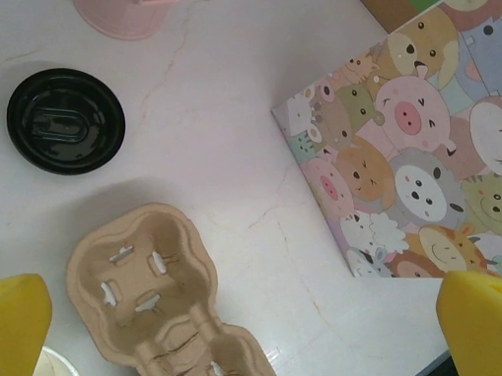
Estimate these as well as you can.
For alignment with the black lid seen at (65, 117), is a left correction of the hand required? True or false?

true

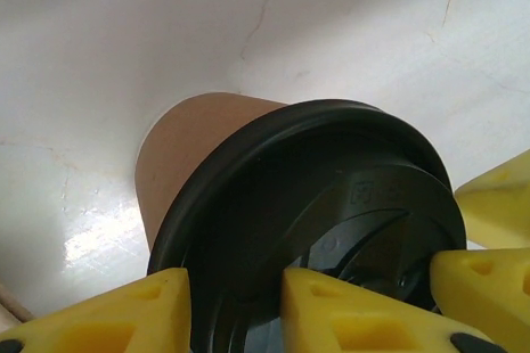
For alignment with the black lid seen at (329, 187), is a left correction of the hand required? True or false?

false

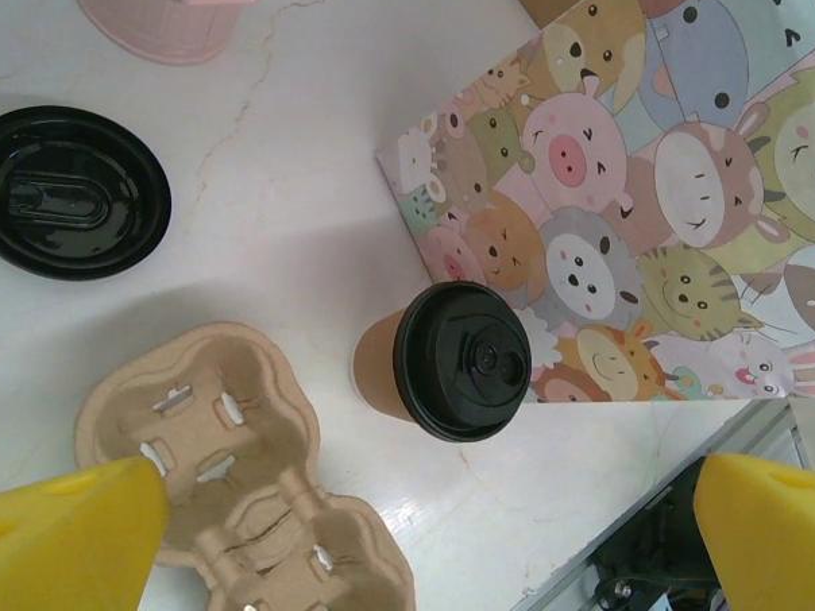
For alignment with the black lid seen at (78, 193), is a left correction of the hand required? True or false?

true

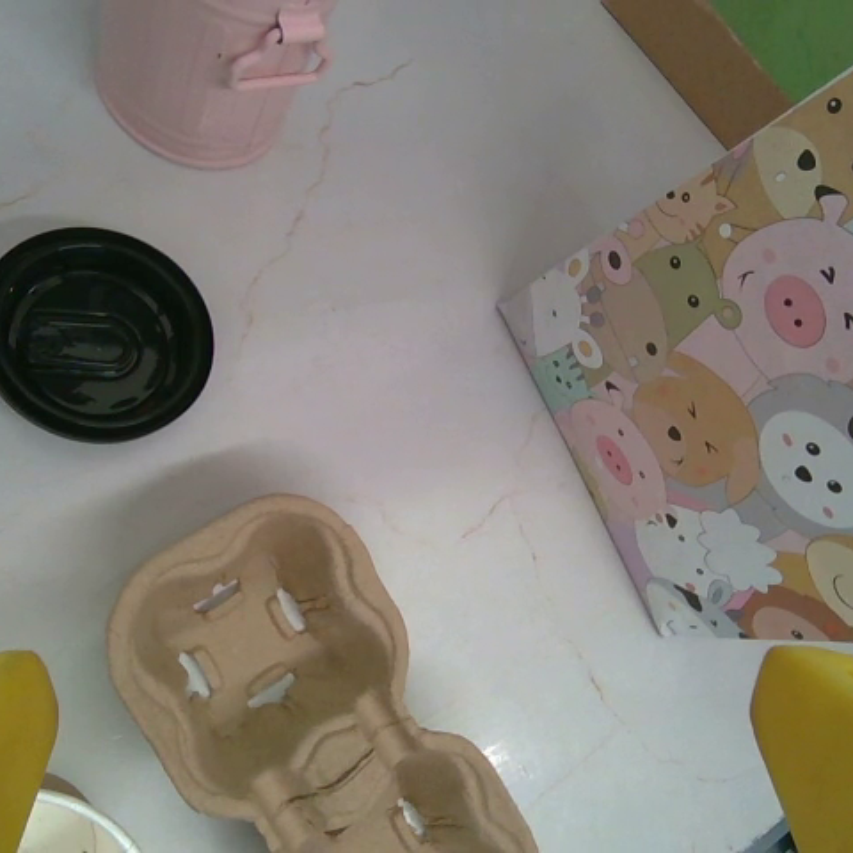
For alignment with the black lid seen at (95, 338), is a left correction of the hand required? True or false?

true

